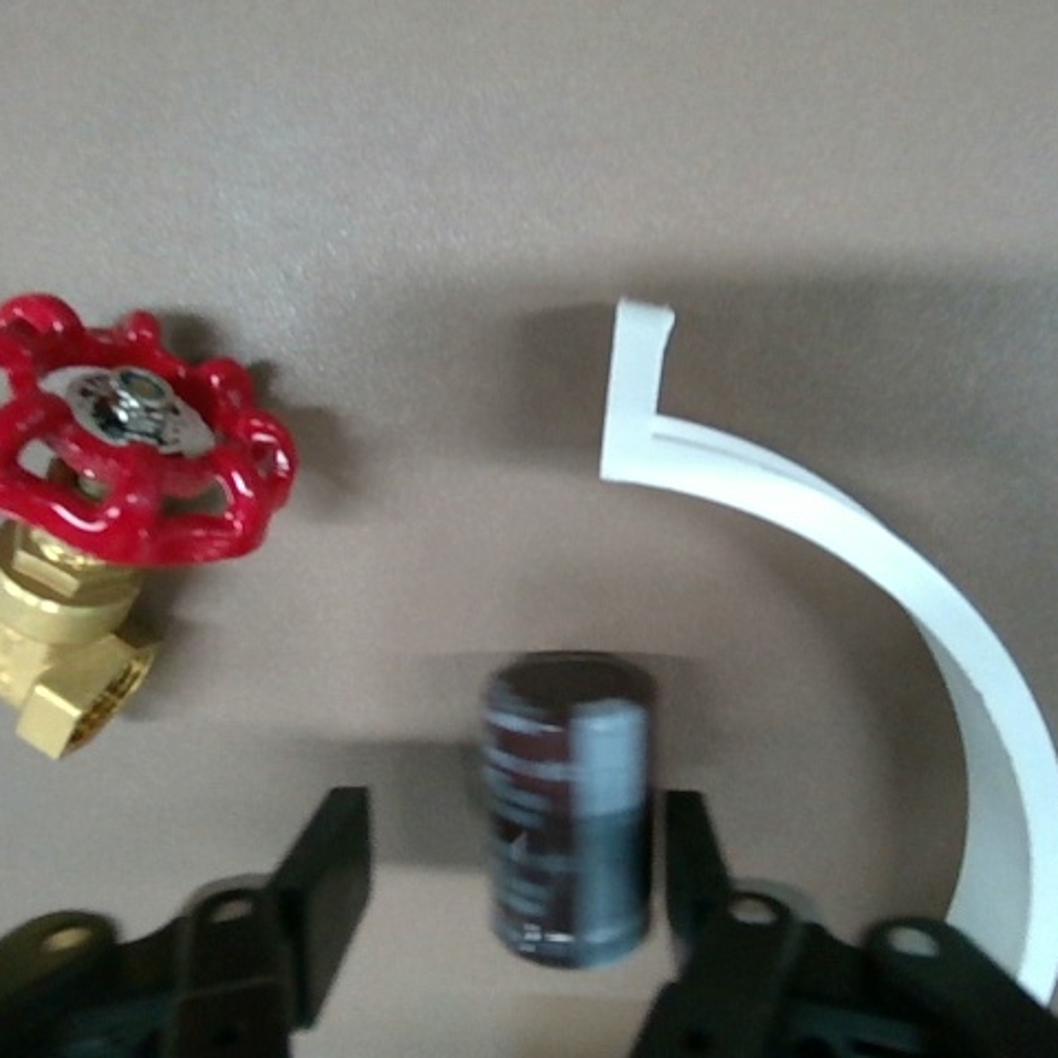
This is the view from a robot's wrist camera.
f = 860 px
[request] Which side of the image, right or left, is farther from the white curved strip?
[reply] left
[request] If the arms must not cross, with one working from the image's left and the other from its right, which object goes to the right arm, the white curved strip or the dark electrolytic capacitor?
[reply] the white curved strip
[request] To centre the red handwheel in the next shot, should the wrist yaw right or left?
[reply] left
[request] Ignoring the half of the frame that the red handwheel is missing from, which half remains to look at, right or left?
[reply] left
